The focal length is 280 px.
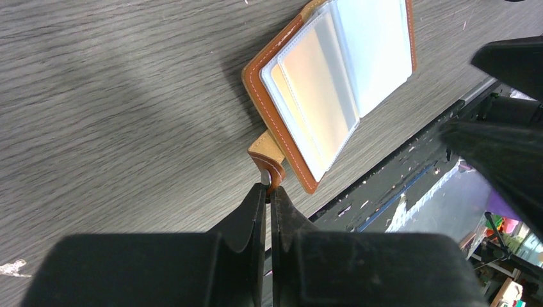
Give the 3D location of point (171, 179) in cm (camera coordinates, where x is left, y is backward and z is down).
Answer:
(5.5, -15.2, 1.4)

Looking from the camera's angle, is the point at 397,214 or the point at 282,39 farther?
the point at 397,214

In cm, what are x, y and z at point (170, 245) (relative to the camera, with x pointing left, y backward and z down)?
(1.2, -3.3, 1.1)

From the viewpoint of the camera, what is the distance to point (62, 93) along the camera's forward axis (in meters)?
0.111

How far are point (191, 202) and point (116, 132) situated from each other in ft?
0.194

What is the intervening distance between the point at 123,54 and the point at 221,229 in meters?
0.089

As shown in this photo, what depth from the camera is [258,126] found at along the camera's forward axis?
176mm

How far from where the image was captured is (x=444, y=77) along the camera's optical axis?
1.041 ft

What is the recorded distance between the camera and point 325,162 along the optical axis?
0.199 m

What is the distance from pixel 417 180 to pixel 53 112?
37.9 centimetres

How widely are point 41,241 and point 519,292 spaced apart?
3506 mm

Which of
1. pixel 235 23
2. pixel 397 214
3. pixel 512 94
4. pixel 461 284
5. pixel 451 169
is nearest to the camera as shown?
pixel 461 284

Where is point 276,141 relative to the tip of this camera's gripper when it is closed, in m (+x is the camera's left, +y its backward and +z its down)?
(-0.006, -0.017, -0.026)

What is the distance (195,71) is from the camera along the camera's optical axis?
5.52 inches

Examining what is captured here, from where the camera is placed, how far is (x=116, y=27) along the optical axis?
0.375 ft

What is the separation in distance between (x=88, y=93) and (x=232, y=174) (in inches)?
3.51

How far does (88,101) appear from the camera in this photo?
0.117 m

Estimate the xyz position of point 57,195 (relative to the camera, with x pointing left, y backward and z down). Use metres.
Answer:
(0.095, -0.121, 0.018)

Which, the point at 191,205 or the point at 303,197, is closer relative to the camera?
the point at 191,205

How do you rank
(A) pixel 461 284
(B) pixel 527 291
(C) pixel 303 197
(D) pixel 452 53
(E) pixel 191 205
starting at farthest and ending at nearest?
(B) pixel 527 291, (D) pixel 452 53, (C) pixel 303 197, (E) pixel 191 205, (A) pixel 461 284

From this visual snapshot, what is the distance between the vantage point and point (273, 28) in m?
0.160

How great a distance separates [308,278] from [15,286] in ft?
0.515

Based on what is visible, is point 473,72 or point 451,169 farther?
point 451,169

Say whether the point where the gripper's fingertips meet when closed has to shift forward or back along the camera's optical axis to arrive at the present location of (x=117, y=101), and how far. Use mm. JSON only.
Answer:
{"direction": "back", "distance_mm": 26}

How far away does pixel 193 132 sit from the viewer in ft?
0.493

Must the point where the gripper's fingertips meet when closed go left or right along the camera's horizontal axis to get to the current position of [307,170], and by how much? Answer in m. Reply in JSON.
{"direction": "right", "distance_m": 0.028}

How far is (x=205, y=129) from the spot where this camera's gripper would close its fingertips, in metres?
0.047
